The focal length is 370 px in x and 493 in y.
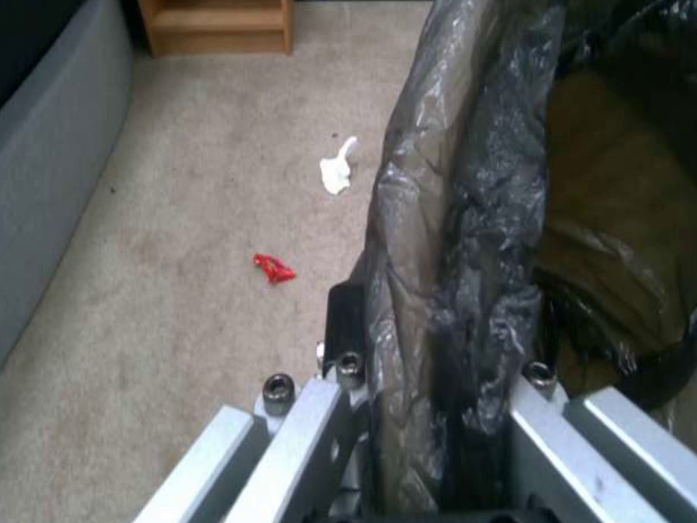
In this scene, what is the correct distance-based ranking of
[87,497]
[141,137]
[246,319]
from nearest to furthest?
[87,497], [246,319], [141,137]

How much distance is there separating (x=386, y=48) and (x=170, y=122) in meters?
0.650

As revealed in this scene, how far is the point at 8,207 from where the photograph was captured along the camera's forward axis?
1.871 ft

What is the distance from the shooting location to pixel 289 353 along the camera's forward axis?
62.3 centimetres

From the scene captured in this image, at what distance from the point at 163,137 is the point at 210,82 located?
205mm

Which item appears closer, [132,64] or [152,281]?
[152,281]

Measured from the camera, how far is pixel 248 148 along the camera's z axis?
2.938 ft

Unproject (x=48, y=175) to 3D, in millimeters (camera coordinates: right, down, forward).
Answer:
(-531, -115, 656)

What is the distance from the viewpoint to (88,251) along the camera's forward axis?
2.393 ft

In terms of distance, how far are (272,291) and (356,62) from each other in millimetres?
664

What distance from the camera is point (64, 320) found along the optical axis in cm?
64.9

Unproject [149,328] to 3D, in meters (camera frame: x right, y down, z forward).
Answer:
(-0.346, 0.087, 0.645)

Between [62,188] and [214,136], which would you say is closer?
[62,188]

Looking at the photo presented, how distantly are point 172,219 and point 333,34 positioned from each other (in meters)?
0.714

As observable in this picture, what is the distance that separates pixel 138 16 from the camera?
1137 mm

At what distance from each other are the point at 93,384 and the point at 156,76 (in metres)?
0.719

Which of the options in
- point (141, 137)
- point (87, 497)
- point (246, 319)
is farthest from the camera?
point (141, 137)

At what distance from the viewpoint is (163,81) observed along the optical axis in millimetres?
1034

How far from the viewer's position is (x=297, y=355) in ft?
2.039

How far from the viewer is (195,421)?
56.3 cm

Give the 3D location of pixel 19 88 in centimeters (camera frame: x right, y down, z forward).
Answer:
(-55.4, -21.9, 62.5)

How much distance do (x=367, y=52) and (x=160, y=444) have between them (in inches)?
38.05

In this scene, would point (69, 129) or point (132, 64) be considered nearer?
point (69, 129)
